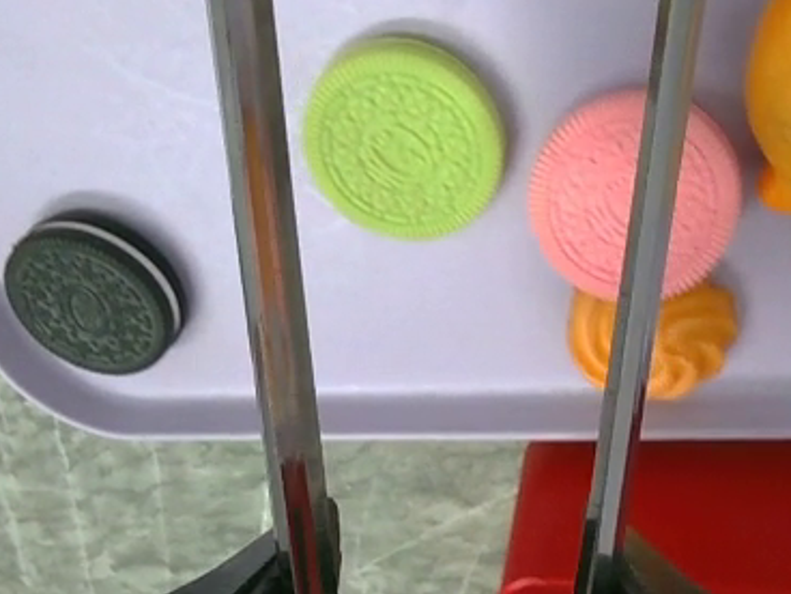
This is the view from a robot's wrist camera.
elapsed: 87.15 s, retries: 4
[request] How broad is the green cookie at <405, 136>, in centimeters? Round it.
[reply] about 4 cm
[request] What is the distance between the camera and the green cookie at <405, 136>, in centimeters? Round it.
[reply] about 18 cm
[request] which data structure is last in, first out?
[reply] a stack
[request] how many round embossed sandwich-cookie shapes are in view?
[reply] There are three of them.
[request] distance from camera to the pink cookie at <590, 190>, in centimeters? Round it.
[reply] about 18 cm
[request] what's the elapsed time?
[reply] 87.15 s
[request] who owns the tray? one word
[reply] Can't tell.
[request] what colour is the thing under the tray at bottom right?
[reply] It's red.
